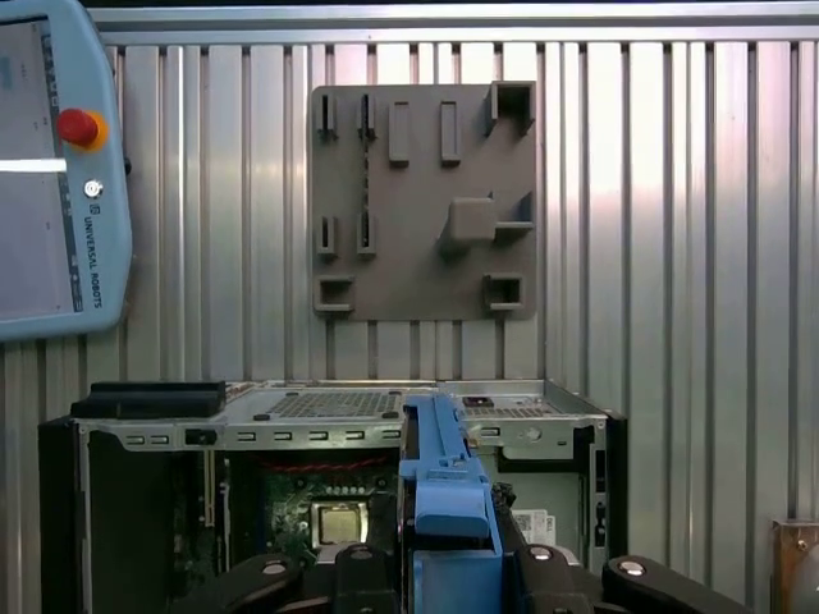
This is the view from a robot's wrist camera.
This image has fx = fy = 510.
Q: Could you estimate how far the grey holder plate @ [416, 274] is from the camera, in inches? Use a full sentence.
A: The z-distance from the camera to the grey holder plate @ [416, 274] is 18.3 inches.
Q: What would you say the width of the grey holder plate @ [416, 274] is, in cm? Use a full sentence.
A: The estimated width of the grey holder plate @ [416, 274] is 20.2 centimetres.
